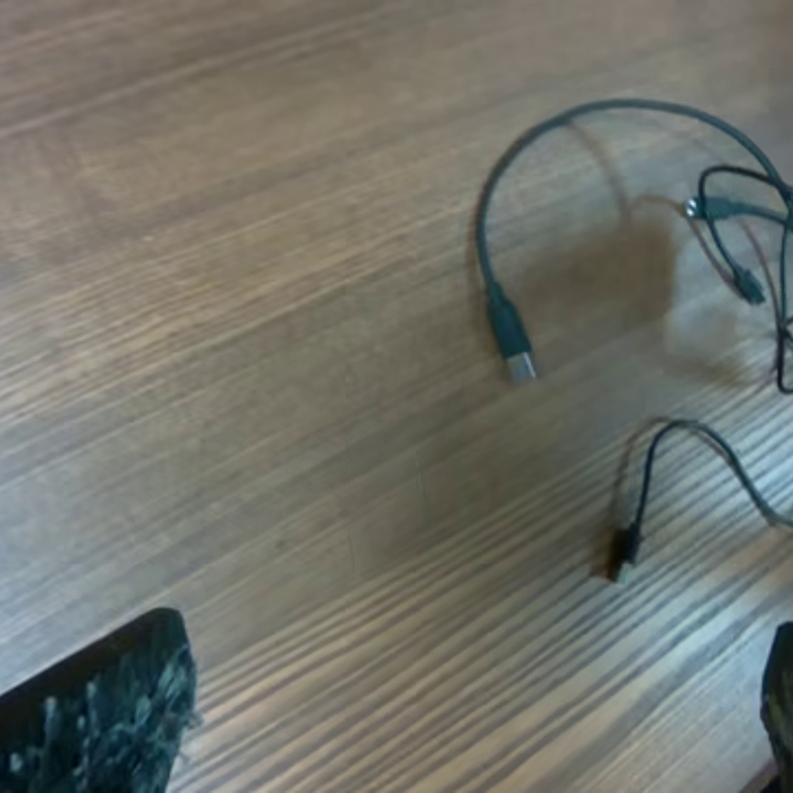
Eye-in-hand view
- Would the hand remain short of the small plug @ 509,329 following a 10 cm forward move along its axis?
- Yes
- How far left or right should I steer the arm to line up with the small plug @ 509,329?
- Right: 1.0 cm
